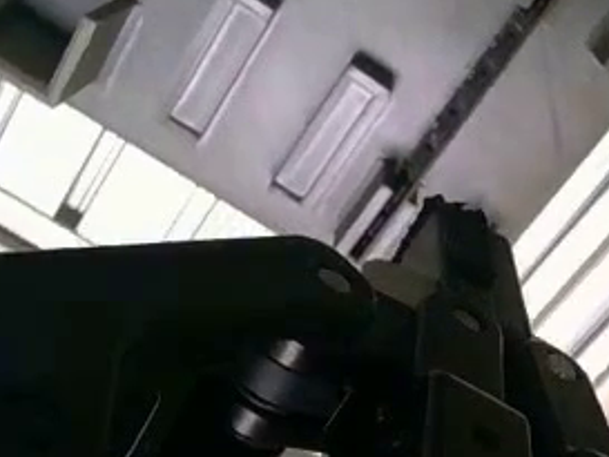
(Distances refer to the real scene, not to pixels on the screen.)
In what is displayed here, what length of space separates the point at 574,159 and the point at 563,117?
0.055 feet

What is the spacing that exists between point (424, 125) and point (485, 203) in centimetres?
3.7

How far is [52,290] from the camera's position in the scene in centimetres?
9.0

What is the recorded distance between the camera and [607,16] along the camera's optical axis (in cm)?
29.3

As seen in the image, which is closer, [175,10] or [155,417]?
[155,417]

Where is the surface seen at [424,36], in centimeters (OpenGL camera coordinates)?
(4.2, 6.5, -30.5)

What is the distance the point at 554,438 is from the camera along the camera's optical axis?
4.09 inches

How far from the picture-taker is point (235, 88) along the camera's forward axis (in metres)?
0.321

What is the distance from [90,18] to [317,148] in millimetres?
86

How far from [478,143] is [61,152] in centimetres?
15.6

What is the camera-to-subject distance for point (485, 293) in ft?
0.446

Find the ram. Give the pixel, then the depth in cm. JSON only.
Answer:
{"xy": [474, 101], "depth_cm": 31.0}

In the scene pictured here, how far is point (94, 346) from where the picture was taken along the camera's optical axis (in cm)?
8.5

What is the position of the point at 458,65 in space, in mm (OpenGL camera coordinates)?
(54, 56, -307)

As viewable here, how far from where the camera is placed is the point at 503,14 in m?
0.298

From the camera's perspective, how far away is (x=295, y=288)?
4.20 inches

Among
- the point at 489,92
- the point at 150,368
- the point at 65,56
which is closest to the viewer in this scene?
the point at 150,368

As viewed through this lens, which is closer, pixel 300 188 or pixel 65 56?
pixel 65 56
